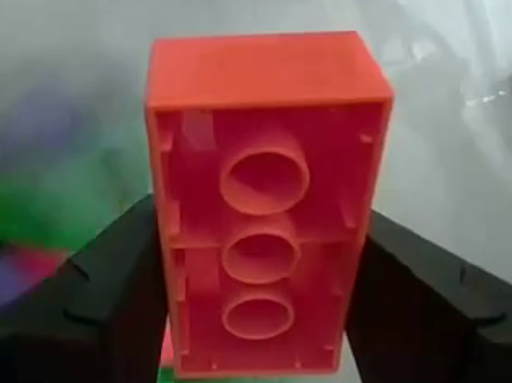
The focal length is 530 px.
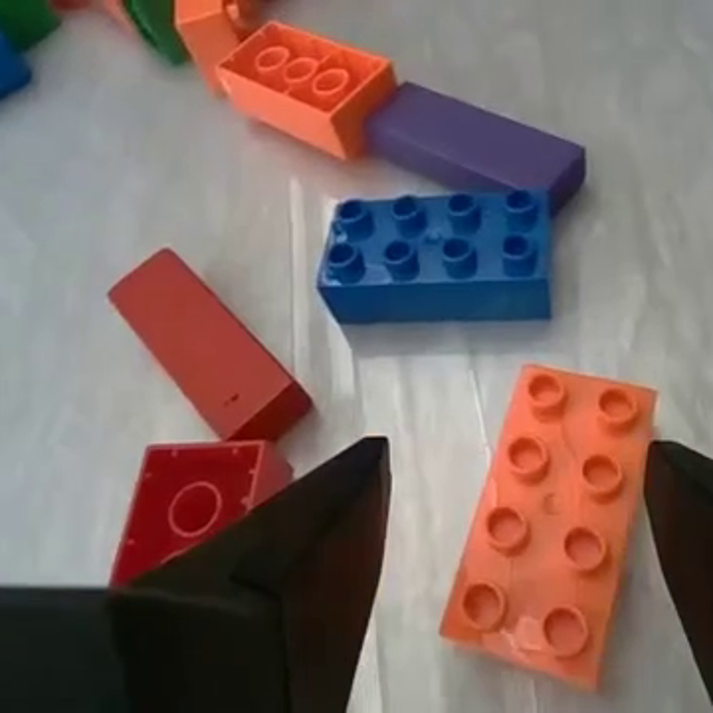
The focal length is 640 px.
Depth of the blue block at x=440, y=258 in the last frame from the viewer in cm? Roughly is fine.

Approx. 17 cm

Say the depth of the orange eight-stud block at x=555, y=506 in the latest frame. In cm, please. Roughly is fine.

Approx. 13 cm

